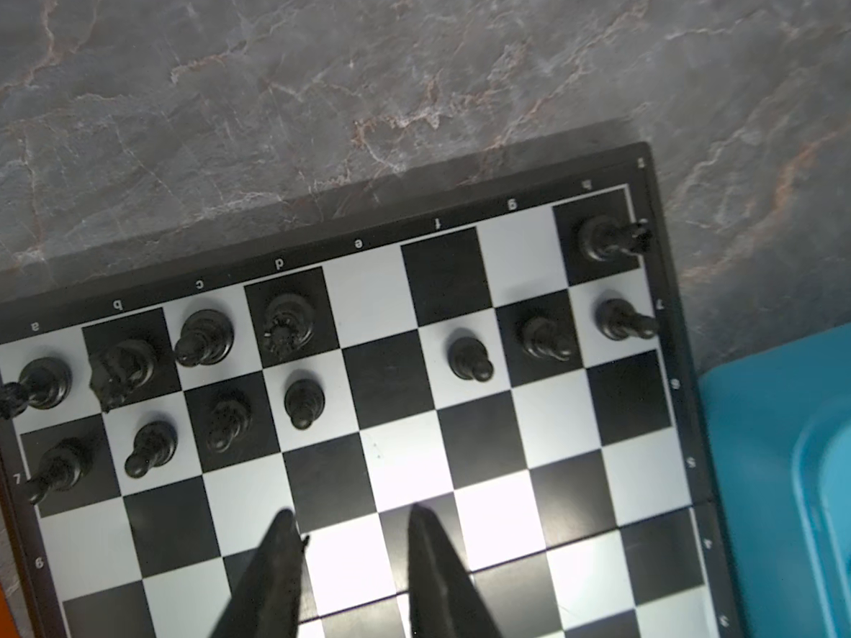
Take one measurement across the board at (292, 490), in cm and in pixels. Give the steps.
Real size ≈ 27.7 cm
Edges: (14, 546), (698, 409)
Size in pixels = √((698 − 14)² + (546 − 409)²) = 698 px
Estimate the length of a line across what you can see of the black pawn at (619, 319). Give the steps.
Real size ≈ 2.2 cm
Edges: (594, 319), (655, 319)
Size in pixels = 655 − 594 = 61 px
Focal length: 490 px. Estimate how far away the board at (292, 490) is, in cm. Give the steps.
Distance = focal length × real size / size in pixels = 490 × 27.7 / 698 = 19.4 cm
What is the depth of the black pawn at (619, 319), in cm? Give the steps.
Distance = focal length × real size / size in pixels = 490 × 2.2 / 61 = 17.7 cm
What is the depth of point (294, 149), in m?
0.205
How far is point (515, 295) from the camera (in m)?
0.194
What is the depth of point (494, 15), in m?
0.209
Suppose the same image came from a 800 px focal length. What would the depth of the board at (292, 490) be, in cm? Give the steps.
Distance = focal length × real size / size in pixels = 800 × 27.7 / 698 = 31.7 cm
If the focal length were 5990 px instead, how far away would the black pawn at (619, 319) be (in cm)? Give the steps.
Distance = focal length × real size / size in pixels = 5990 × 2.2 / 61 = 216.0 cm
